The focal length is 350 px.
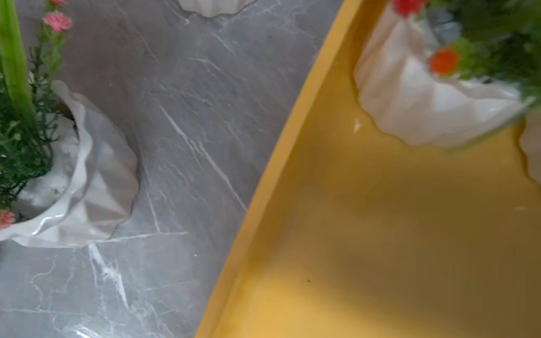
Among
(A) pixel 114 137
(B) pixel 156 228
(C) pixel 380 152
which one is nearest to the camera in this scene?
(A) pixel 114 137

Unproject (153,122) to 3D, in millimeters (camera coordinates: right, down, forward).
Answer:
(-89, -33, 251)

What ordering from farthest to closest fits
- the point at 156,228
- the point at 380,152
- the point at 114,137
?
the point at 380,152, the point at 156,228, the point at 114,137

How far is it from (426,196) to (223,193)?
0.129m

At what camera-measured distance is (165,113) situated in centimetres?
25.3

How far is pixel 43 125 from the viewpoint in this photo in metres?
0.150

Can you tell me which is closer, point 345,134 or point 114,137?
point 114,137

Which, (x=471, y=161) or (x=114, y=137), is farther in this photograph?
(x=471, y=161)

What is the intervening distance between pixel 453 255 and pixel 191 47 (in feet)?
0.719

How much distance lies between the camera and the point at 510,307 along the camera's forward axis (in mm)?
242

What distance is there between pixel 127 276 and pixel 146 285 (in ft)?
0.050

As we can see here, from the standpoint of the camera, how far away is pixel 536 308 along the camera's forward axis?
0.243 m

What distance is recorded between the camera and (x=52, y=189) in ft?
0.564

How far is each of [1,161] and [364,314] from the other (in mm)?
219

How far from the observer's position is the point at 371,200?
249mm

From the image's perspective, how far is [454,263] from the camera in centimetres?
24.5

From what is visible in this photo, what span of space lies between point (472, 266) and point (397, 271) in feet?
0.138

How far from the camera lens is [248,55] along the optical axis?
0.268 meters

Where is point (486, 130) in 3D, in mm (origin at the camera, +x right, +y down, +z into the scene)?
(113, -19, 226)

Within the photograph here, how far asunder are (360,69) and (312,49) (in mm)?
48

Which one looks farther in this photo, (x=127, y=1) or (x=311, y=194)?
(x=127, y=1)

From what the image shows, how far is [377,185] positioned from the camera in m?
0.251

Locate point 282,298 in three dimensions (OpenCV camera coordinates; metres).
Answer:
(0.005, 0.079, 0.233)
